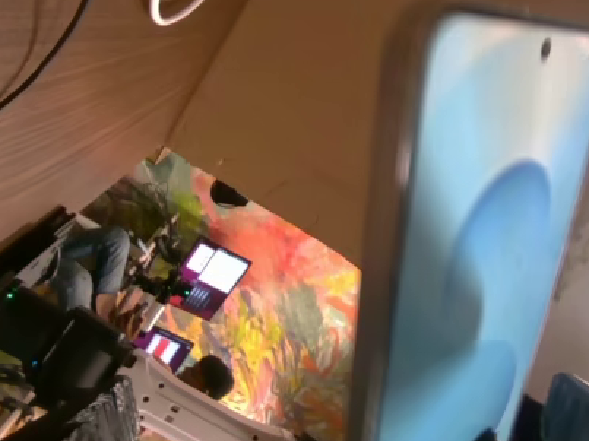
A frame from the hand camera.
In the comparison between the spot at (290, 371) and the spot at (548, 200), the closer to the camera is the spot at (548, 200).
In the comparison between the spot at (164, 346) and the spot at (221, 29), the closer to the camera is the spot at (221, 29).
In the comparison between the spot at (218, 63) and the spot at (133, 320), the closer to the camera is the spot at (218, 63).
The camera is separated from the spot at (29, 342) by 0.491 metres.
